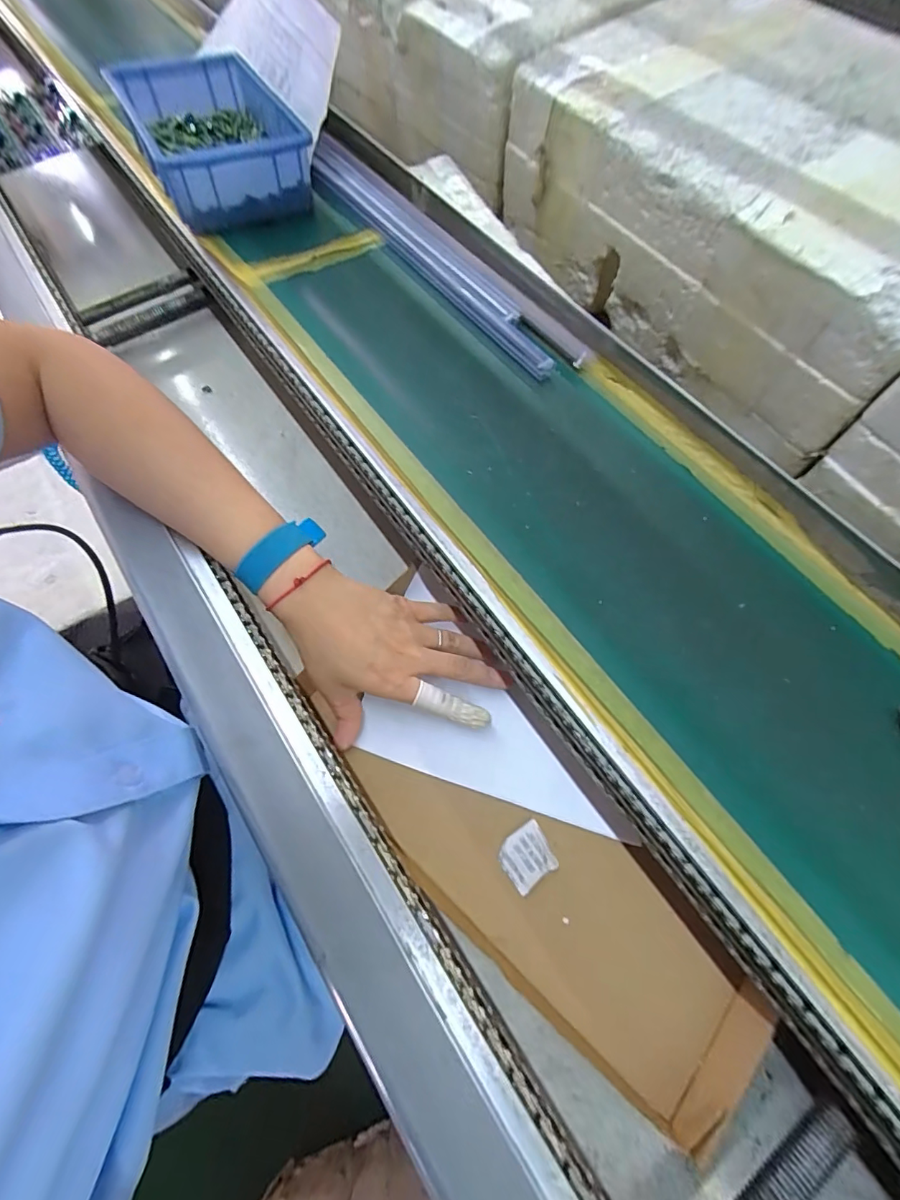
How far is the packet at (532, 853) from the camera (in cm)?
33.9
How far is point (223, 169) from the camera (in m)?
0.44
